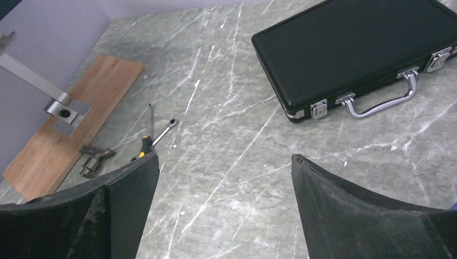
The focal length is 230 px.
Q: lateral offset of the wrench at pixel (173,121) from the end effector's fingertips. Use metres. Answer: Left 0.129 metres
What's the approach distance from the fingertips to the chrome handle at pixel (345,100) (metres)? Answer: 0.205 metres
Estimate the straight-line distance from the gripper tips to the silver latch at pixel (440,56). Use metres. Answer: 0.405 metres
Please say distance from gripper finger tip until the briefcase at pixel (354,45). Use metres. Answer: 0.357 metres
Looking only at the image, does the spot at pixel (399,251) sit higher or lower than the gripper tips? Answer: Lower
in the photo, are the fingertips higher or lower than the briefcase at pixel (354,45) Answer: Lower
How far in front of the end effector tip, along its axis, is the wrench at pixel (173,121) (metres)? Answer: 0.272 metres
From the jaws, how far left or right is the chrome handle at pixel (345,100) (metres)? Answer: Right 0.192 metres
